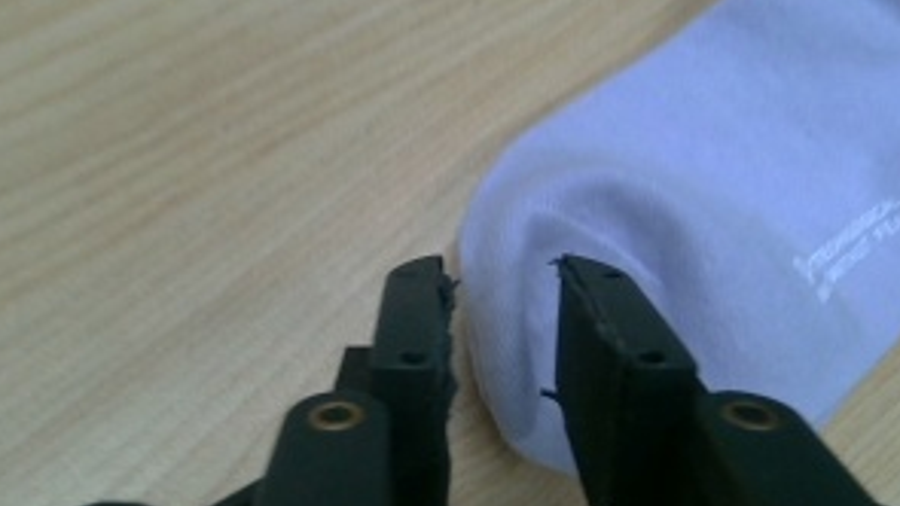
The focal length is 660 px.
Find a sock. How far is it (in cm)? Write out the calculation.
Location: (791, 172)
Edges: (665, 45), (892, 339)
Span in the image = √((892 − 665)² + (339 − 45)²) = 371 px
Physical span ≈ 8.5 cm
Depth = focal length × physical span ÷ span in the image = 660 × 8.5 ÷ 371 = 15.1 cm
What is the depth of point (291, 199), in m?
0.139
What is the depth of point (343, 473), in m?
0.063
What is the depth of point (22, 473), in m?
0.115
